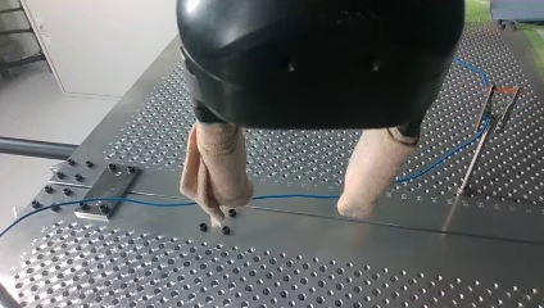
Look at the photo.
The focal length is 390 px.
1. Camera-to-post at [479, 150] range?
498mm from the camera.
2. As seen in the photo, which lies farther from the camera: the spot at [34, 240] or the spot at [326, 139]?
The spot at [326, 139] is deeper.
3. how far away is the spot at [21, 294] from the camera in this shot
Depth: 439mm.
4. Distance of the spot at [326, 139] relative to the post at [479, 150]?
Around 227mm.
